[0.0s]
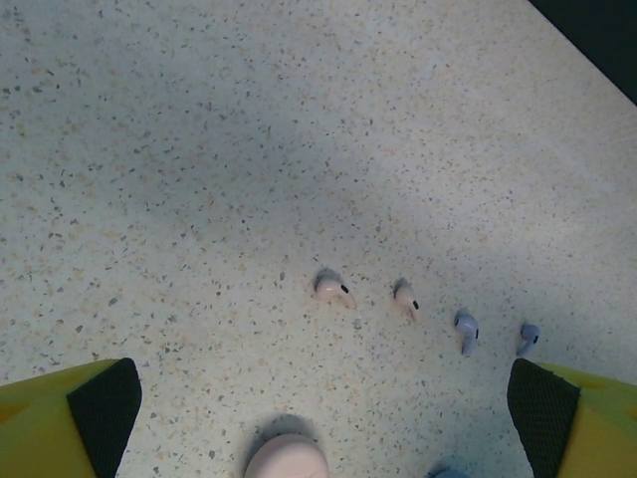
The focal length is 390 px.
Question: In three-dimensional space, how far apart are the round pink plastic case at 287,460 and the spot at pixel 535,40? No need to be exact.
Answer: That's roughly 50 cm.

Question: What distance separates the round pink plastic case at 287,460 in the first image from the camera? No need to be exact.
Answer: The depth is 21 cm.

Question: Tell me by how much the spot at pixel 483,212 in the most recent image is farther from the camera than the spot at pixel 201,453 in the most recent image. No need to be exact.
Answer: Roughly 14 cm farther from the camera.

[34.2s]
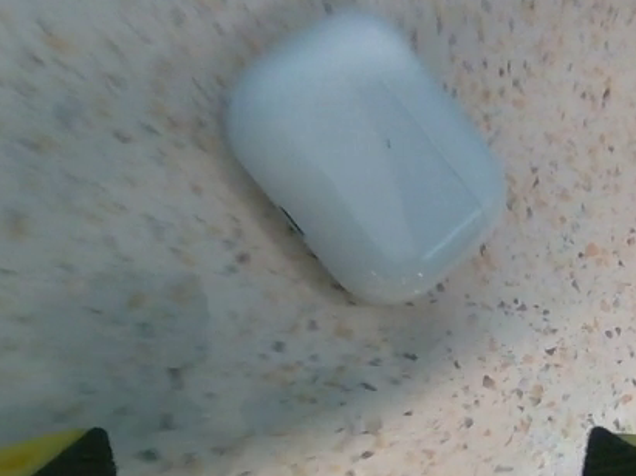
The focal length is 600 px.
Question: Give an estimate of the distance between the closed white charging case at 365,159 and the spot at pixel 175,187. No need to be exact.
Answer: My estimate is 4 cm.

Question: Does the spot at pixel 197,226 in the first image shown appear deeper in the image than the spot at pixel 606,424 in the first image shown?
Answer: yes

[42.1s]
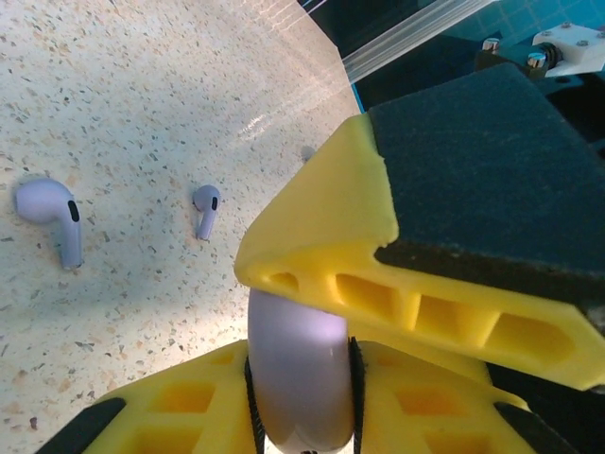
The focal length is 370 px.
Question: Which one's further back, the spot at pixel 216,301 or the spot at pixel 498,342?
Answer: The spot at pixel 216,301 lies farther out.

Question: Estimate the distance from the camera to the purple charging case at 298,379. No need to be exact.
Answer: It's about 7 cm away.

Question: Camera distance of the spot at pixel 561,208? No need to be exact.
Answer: 5 cm from the camera.

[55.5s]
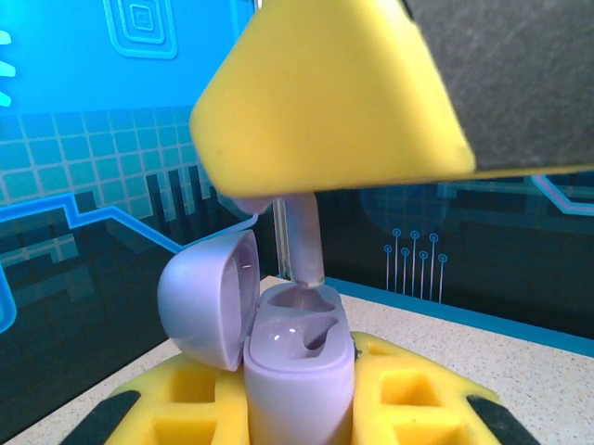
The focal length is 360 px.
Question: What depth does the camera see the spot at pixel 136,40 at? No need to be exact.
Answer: 55 cm.

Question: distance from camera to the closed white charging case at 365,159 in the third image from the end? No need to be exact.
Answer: 12 cm or so.

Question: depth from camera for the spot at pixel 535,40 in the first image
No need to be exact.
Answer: Maybe 45 cm.

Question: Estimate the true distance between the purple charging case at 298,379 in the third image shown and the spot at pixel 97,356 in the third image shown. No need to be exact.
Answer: The distance is about 10 cm.

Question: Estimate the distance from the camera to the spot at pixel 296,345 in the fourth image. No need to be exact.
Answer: 6 cm.

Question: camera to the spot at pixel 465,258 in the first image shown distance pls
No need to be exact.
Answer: That's 33 cm.

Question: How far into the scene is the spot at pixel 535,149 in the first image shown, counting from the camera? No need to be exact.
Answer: Roughly 41 cm from the viewpoint.

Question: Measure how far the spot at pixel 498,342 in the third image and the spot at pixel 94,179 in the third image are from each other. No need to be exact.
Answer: About 16 cm apart.

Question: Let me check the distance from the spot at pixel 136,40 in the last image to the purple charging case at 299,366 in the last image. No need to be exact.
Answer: About 63 cm, straight-line.

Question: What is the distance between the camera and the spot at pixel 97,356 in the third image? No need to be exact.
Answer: The depth is 13 cm.

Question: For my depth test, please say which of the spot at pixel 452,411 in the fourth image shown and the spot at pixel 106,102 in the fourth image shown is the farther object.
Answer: Looks like the spot at pixel 106,102 in the fourth image shown.

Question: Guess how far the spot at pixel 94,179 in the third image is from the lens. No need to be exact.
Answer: That's 16 cm.

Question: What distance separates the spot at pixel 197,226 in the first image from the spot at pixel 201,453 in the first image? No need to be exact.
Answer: They're about 12 cm apart.

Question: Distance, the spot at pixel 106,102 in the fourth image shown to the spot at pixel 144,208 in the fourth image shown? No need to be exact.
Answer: approx 17 cm

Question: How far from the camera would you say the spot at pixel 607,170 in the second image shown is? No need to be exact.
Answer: Close to 16 cm.

